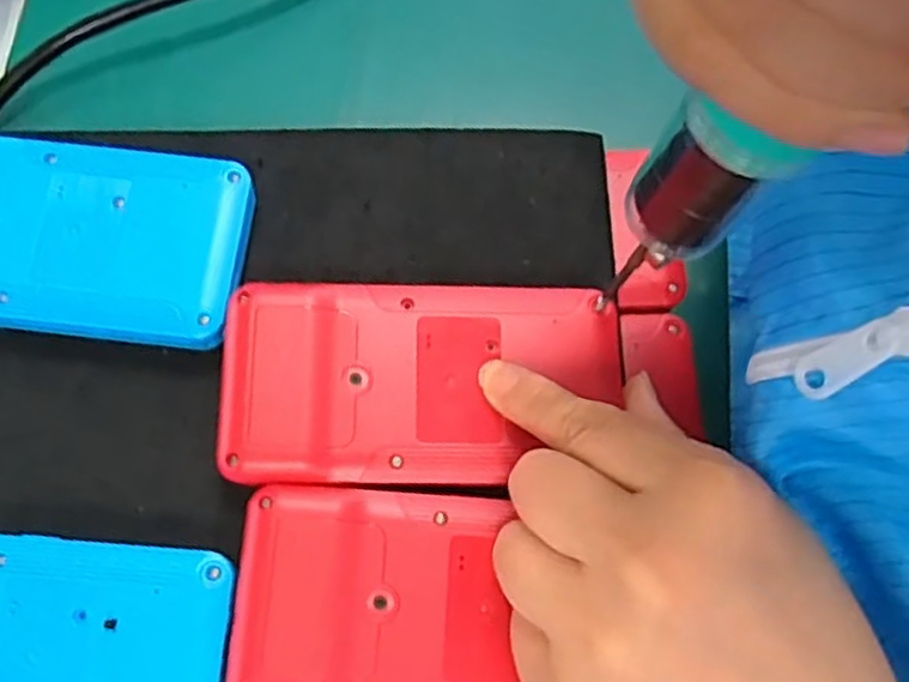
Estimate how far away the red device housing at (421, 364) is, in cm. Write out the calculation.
Opposite edges: (220, 384), (621, 389)
True size ≈ 12.0 cm
Apparent size = sqrt((621 - 220)^2 + (389 - 384)^2) = 401 px
Focal length ≈ 790 px
Depth = focal length * true size / apparent size = 790 * 12.0 / 401 = 23.6 cm
